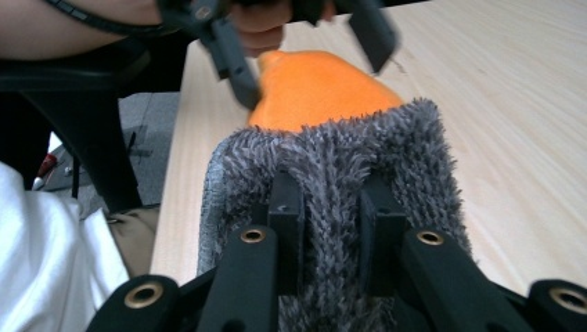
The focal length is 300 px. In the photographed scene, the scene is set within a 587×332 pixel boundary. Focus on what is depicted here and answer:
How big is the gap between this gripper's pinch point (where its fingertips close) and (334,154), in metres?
0.031

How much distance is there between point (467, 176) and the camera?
23.6cm

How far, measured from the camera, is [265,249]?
6.3cm

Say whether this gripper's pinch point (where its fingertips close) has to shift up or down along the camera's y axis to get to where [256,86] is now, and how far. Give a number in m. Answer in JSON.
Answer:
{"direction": "up", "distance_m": 0.042}

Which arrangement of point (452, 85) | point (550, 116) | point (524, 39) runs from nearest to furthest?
point (550, 116) → point (452, 85) → point (524, 39)

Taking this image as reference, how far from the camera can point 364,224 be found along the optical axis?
0.246 ft

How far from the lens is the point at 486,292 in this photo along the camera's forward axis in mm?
48

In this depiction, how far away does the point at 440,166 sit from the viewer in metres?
0.084

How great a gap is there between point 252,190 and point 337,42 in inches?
15.23

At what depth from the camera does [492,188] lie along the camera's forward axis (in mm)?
225

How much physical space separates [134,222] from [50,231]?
0.075 metres

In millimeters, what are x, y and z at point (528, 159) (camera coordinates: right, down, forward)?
(190, -5, 241)

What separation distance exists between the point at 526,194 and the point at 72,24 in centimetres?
41.6

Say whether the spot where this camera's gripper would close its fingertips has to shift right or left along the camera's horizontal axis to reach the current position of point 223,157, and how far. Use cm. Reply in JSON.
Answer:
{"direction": "left", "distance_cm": 2.9}

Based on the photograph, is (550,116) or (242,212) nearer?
(242,212)

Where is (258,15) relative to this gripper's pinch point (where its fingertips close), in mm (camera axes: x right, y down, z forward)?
(-31, -102, 77)

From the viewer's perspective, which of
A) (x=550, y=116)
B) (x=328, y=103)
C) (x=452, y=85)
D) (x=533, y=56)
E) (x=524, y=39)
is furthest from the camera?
(x=524, y=39)

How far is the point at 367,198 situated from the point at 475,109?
0.274m

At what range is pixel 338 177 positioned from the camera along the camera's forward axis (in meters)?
0.080

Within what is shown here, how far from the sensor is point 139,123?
1473 millimetres

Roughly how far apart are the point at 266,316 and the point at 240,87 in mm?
109

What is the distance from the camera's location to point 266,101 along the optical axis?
5.27 inches

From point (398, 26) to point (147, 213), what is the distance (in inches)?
16.67

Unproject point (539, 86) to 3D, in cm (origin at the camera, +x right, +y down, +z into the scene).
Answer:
(25.4, -8.2, 30.8)

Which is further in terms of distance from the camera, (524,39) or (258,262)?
(524,39)

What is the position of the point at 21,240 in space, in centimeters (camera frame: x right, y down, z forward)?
(-23.0, 6.3, 25.2)

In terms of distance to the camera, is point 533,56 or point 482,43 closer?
point 533,56
